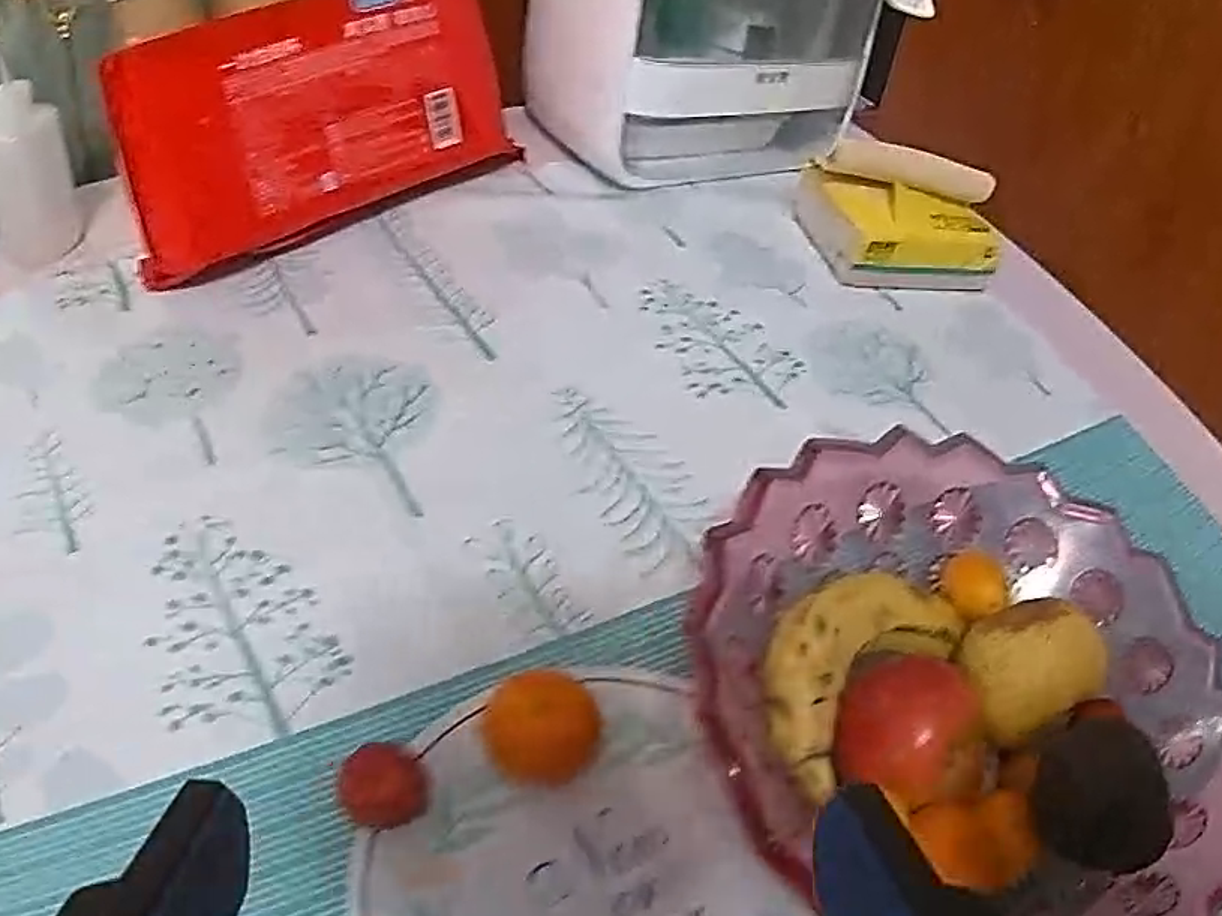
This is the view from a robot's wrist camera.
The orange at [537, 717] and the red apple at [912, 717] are 14.4 cm apart.
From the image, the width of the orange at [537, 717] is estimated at 4.5 cm.
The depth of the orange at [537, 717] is 34.3 cm.
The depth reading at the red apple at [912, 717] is 32.4 cm.
